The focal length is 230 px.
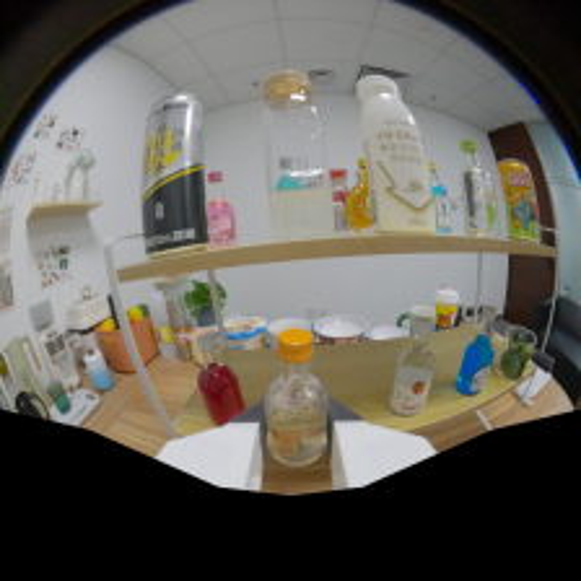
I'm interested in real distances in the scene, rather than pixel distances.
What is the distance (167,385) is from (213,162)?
78.62 inches

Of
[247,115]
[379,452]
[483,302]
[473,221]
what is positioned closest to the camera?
[379,452]

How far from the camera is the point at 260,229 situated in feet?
6.341

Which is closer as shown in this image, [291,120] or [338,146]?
[291,120]

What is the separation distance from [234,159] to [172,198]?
80.91 inches

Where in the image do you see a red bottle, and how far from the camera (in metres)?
[219, 390], 0.177 metres

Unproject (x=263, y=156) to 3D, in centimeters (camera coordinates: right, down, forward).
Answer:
(-24.5, -121.2, 176.3)

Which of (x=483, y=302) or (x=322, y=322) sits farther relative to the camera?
(x=483, y=302)

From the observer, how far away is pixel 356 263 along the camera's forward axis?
195.3cm

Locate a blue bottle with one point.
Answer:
(475, 364)

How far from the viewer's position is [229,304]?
2.125m

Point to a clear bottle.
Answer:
(296, 405)

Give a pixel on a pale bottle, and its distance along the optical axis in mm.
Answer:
(411,379), 166 mm

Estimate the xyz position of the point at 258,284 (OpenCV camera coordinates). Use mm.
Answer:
(-297, -73, 2056)

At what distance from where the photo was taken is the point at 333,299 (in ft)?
6.722

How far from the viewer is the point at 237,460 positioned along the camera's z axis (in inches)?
2.44

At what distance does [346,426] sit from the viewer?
0.088 meters

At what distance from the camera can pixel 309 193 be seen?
13.4 centimetres

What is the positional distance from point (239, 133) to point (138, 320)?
6.381ft

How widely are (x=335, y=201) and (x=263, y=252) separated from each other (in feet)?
6.218

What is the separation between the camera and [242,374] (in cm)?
29.1
